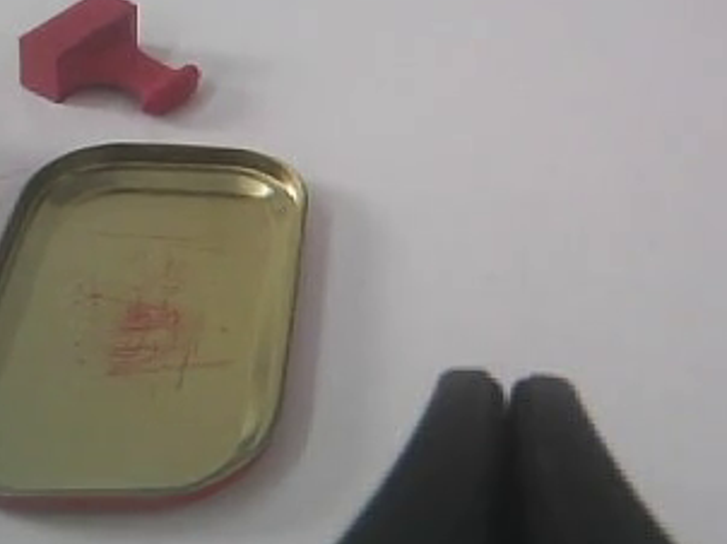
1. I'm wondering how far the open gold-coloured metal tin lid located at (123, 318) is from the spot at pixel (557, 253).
Around 13.3 centimeters
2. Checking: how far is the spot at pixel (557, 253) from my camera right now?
Around 37.9 centimeters
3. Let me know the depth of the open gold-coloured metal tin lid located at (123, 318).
Around 36.1 centimeters
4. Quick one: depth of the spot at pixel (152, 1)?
Around 49.1 centimeters
